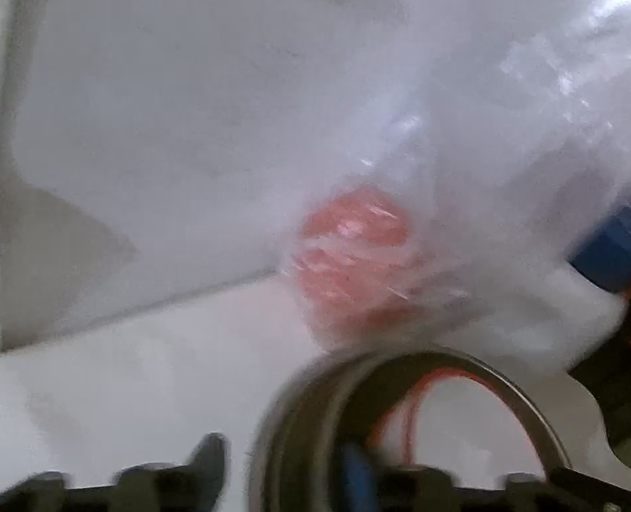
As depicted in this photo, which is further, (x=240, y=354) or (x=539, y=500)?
(x=240, y=354)

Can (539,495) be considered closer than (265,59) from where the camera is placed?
Yes

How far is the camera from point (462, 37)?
0.722 ft

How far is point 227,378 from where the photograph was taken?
22.0 centimetres

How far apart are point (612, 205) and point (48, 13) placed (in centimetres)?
19.8

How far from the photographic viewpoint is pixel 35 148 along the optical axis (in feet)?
0.447

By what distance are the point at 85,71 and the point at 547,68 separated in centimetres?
15.7

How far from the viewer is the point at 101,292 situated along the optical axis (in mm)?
205

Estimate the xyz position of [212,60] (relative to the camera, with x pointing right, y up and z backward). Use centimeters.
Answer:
(-3.3, 6.7, -15.5)

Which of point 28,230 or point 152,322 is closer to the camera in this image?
point 28,230

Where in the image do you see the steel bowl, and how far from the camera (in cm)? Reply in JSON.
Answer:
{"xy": [514, 403], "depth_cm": 18.6}

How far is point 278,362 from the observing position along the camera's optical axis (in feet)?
0.780

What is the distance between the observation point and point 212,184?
0.666ft

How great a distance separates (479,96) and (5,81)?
171 mm

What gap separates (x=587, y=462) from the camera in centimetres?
28.1

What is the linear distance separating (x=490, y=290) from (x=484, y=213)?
0.031m

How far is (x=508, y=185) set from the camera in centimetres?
17.3

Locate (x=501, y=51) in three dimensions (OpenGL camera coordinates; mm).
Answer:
(77, 87, -183)
